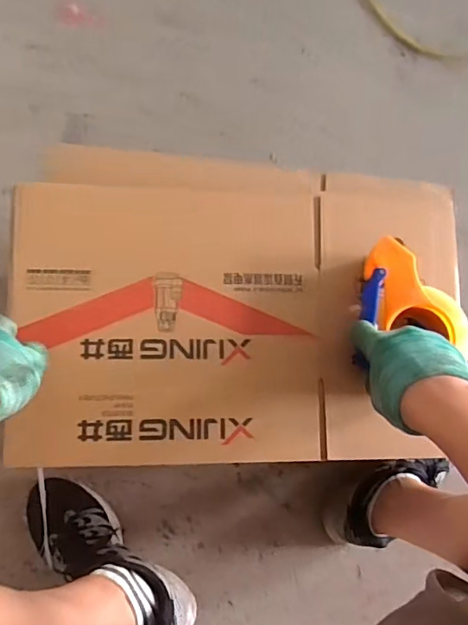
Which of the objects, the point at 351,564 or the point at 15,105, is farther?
the point at 15,105

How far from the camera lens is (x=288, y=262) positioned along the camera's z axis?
0.607 meters

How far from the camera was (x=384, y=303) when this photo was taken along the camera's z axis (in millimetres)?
539

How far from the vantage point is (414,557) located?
733 mm

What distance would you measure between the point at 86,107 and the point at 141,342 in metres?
0.508

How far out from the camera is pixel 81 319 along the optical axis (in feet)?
1.909

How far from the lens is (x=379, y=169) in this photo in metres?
0.923

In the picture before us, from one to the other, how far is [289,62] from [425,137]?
26.4 centimetres

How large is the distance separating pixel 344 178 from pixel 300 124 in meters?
0.293

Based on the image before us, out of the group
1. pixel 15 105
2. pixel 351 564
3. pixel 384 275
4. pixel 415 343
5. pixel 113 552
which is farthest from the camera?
pixel 15 105

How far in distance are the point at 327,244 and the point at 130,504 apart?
46.0 centimetres

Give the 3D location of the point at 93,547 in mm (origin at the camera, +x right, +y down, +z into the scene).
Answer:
(-179, 306, 658)

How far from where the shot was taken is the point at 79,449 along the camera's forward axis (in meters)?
0.545

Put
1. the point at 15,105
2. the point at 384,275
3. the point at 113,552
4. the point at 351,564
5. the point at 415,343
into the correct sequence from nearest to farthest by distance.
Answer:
the point at 415,343 < the point at 384,275 < the point at 113,552 < the point at 351,564 < the point at 15,105

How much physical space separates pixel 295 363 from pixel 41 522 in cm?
43.4

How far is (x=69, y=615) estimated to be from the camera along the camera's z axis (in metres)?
0.523

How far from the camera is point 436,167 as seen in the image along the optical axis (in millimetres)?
931

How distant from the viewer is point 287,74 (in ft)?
3.052

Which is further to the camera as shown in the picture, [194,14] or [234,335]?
[194,14]

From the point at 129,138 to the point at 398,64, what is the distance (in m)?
0.474

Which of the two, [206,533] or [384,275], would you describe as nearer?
[384,275]

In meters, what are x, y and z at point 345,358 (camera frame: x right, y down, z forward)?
(0.131, 0.056, 0.592)

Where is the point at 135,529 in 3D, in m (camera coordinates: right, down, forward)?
(-0.142, 0.320, 0.742)
